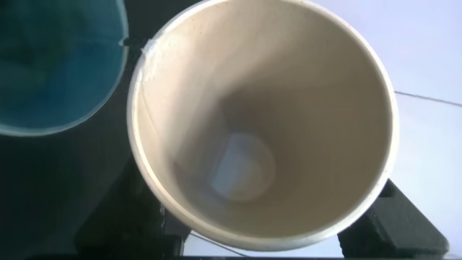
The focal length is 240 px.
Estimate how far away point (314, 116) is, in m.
0.10
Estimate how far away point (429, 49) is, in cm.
38.8
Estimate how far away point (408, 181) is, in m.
0.41
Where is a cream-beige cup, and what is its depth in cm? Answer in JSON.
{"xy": [263, 112], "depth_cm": 13.0}
